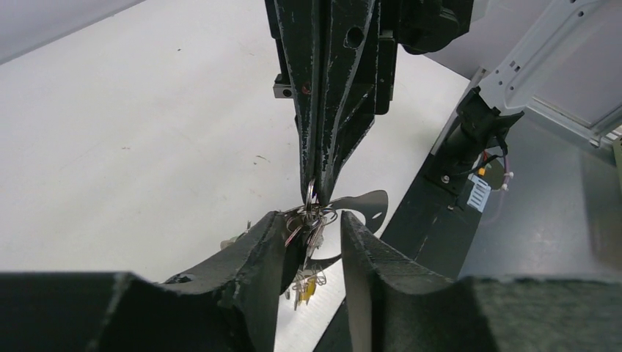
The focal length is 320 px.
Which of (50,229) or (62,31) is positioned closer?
(50,229)

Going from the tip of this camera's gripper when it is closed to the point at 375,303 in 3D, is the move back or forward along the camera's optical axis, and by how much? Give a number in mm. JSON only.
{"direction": "back", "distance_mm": 77}

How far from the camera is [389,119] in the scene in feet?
2.02

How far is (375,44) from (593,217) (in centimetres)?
64.6

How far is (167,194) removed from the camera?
0.47 m

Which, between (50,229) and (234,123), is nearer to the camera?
(50,229)

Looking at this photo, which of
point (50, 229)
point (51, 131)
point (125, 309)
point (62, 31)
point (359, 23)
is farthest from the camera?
point (62, 31)

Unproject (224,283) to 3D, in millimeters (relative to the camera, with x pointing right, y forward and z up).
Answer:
(-19, 68, -22)

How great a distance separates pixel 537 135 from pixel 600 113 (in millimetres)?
145

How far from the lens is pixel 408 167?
0.57 metres

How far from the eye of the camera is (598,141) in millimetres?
685

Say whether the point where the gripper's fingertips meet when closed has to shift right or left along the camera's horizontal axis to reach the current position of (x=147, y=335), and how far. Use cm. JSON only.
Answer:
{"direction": "left", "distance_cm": 2.0}

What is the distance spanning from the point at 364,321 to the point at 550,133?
79.2 cm

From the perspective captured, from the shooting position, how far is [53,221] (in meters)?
0.42

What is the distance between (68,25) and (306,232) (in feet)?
2.39

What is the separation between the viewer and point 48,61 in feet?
1.85

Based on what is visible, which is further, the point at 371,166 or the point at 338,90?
the point at 371,166

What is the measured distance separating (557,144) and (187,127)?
742 millimetres

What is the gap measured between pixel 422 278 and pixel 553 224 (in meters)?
0.63

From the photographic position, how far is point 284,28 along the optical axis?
0.15 metres

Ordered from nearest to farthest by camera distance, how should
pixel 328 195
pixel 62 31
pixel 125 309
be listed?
pixel 125 309
pixel 328 195
pixel 62 31

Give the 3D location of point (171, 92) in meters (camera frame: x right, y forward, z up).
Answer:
(-0.261, 0.573, 0.158)

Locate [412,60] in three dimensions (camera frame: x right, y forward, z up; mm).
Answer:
(222, 722, 270)

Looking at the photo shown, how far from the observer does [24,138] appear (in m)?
0.48

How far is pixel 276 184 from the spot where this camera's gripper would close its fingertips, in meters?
0.37

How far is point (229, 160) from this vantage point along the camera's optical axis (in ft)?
1.70

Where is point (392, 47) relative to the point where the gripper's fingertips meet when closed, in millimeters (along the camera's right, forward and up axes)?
(44, 25, 91)
